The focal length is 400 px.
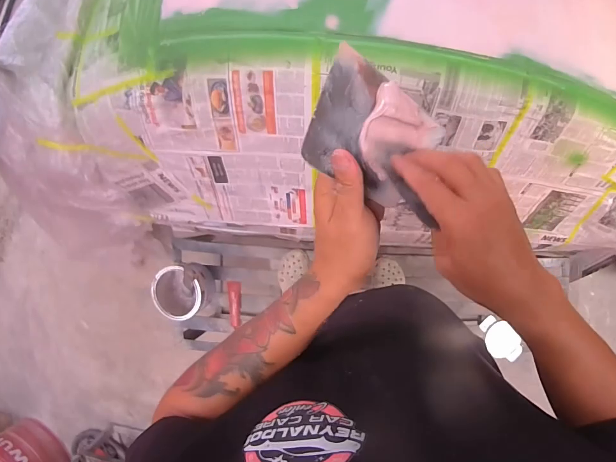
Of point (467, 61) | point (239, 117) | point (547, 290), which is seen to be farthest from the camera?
point (239, 117)

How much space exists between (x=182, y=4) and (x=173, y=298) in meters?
0.949

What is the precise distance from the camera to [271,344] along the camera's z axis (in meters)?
0.332

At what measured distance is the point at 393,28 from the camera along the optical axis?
0.742 meters

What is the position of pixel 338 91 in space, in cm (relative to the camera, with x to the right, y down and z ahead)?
(2.1, -10.6, 28.7)

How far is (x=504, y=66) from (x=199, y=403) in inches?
33.46

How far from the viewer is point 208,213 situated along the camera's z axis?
124.1 centimetres

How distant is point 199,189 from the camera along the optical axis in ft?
3.733

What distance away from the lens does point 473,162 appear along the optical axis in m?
0.279

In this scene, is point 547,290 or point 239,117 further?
point 239,117

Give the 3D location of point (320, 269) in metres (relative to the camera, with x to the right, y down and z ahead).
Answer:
(0.010, 0.031, 0.326)

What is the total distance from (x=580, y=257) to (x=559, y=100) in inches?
40.10

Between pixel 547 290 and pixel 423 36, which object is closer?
pixel 547 290

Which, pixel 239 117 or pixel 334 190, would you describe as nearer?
pixel 334 190

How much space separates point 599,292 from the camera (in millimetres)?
2038

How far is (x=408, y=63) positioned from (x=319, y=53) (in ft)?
0.609

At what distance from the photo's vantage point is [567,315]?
266 mm

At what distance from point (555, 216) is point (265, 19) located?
1060mm

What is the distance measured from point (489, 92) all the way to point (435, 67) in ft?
0.456

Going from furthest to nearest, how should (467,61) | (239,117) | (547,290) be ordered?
(239,117) → (467,61) → (547,290)

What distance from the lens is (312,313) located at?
1.089 feet

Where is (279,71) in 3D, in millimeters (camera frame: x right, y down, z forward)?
(-69, -329, 777)

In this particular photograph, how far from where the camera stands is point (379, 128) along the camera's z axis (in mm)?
309
